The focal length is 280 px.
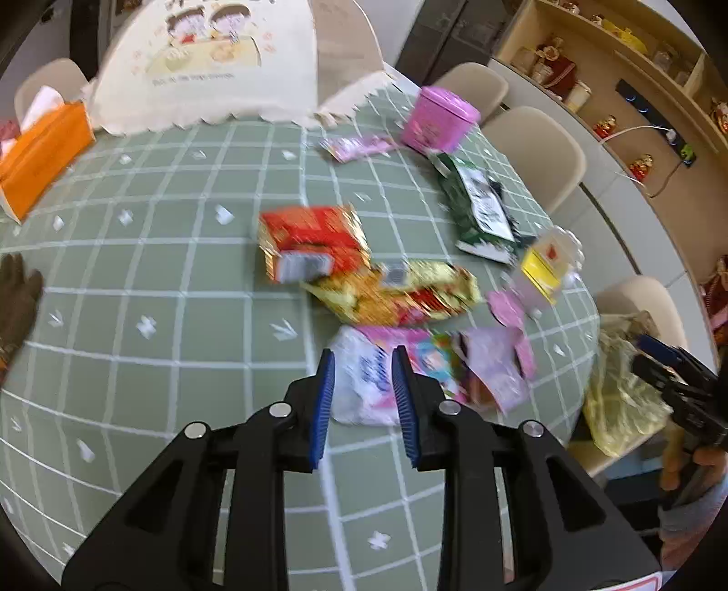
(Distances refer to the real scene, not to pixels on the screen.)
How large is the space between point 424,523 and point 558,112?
4.204ft

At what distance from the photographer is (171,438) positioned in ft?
0.39

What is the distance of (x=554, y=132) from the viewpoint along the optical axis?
66.9 cm

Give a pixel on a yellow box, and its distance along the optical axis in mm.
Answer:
(546,268), 271 mm

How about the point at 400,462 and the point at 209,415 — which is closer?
the point at 209,415

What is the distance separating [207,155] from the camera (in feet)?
0.78

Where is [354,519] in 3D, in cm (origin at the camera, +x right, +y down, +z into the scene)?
(-0.4, 14.2, 12.9)

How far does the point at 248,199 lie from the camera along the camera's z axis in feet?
0.73

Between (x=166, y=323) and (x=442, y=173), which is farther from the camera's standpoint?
(x=442, y=173)

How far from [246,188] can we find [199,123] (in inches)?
6.04

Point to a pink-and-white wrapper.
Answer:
[387, 368]

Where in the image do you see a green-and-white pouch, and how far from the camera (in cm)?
[482,209], 27.8 cm

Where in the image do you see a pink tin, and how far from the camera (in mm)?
(439,119), 297 mm

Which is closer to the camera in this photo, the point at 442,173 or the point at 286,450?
the point at 286,450

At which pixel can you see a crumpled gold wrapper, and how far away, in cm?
[401,291], 20.0 cm

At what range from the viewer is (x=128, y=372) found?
0.13 metres

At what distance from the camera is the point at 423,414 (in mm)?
75

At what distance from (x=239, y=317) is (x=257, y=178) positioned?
0.463 feet

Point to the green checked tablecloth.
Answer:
[150,282]

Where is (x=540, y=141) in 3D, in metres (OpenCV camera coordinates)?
(0.614, -0.509, 0.713)

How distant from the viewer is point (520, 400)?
20.7 cm

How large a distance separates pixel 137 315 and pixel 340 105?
37.3 cm

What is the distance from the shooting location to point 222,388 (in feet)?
0.48
